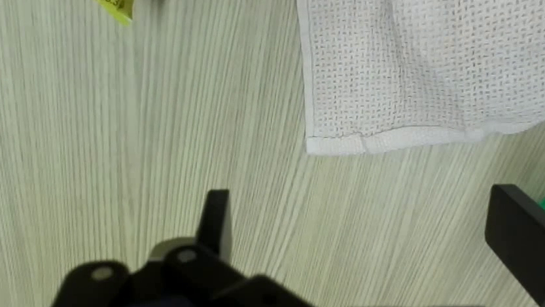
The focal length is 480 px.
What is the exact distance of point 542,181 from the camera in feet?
1.201

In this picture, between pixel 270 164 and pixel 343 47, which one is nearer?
pixel 343 47

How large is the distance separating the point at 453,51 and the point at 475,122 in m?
0.065

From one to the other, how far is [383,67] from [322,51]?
4.5 centimetres

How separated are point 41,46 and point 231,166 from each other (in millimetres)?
172

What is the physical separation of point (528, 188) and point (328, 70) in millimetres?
181

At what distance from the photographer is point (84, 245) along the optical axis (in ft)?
1.500

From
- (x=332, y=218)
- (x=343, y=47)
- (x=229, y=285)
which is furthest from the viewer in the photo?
(x=332, y=218)

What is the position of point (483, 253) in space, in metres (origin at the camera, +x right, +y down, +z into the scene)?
(0.177, 0.084, 0.404)

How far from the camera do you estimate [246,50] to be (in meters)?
0.347

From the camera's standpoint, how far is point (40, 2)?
0.347 m

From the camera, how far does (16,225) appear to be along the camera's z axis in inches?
17.88

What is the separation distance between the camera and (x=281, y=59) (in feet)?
1.138

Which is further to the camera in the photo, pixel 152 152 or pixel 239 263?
pixel 239 263

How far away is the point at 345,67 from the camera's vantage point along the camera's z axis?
0.343 m

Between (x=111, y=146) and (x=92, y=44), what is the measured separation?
0.087m

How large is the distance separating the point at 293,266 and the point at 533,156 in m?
0.217

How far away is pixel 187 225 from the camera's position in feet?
1.411

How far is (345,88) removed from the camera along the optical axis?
0.351 metres

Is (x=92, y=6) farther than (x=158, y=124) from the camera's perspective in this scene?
No

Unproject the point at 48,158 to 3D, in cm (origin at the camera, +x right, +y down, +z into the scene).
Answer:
(-19.4, 0.5, 41.3)

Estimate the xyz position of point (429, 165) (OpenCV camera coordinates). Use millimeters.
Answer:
(121, 10, 372)

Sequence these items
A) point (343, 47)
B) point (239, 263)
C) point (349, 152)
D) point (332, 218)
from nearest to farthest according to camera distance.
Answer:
point (343, 47) < point (349, 152) < point (332, 218) < point (239, 263)
